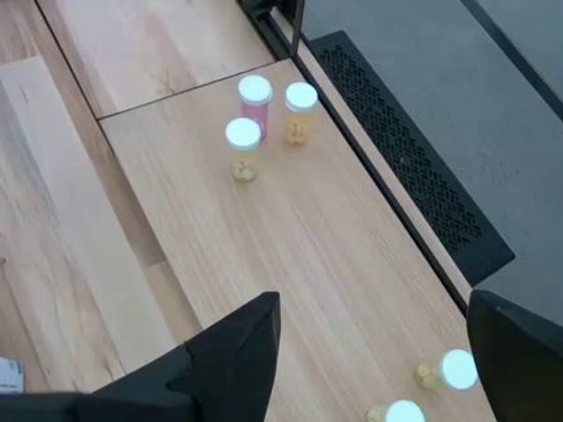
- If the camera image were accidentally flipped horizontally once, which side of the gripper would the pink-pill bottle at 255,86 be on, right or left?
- right
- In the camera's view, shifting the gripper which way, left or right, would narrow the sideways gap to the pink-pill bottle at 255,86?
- left
